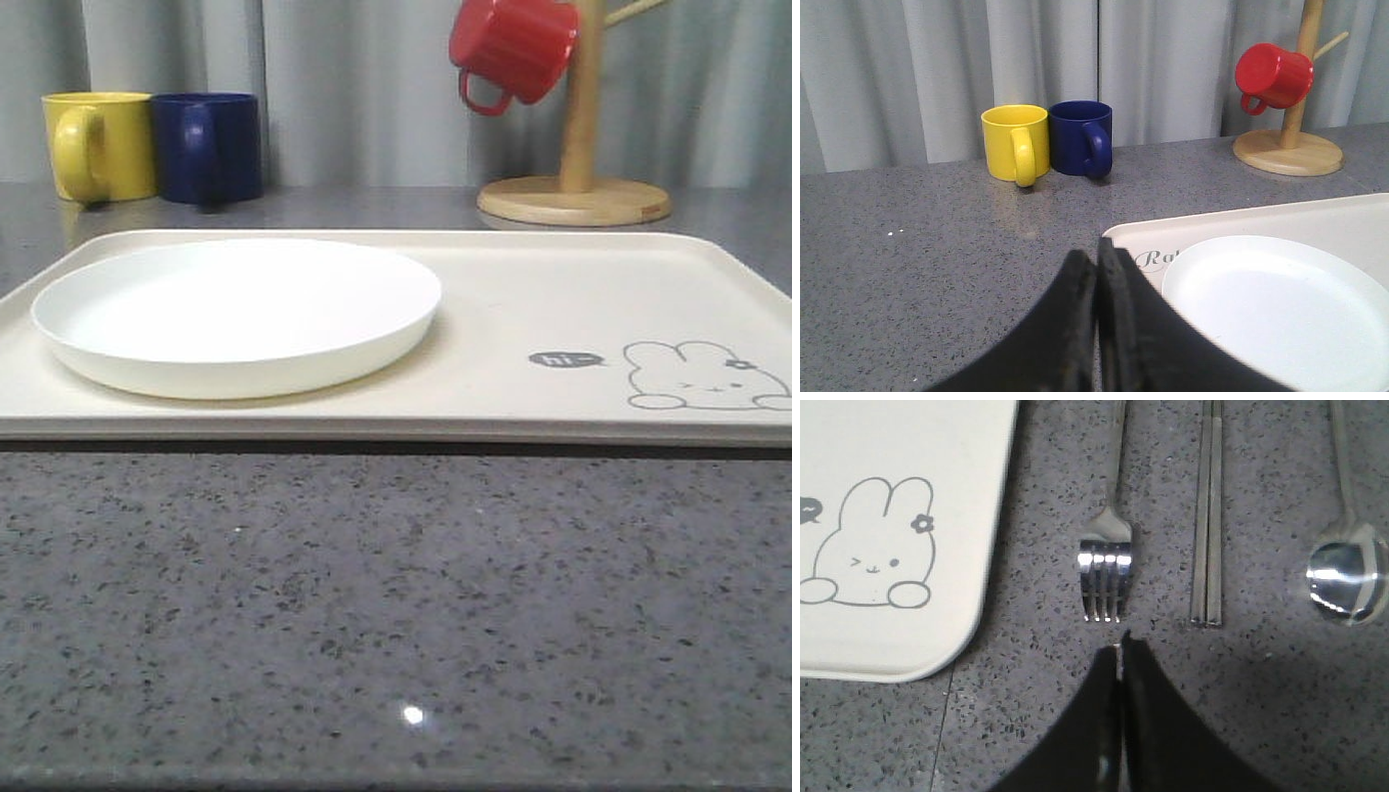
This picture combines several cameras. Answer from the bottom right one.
1. To grab the spoon located at (1346, 535), do I steer left or right?
right
2. Compute the x-y correction (tool frame, no approach) needed to point the gripper at the fork located at (1108, 514). Measure in centimetres.
0.6 left; 0.1 up
3. how far forward must the claw go to be level with the fork located at (1108, 514)
Measure in centimetres. Just the number.
12.9
4. Tell me the along-axis distance from the gripper's tips to the spoon located at (1346, 535). Measure in centimetres. Just the number.
12.8
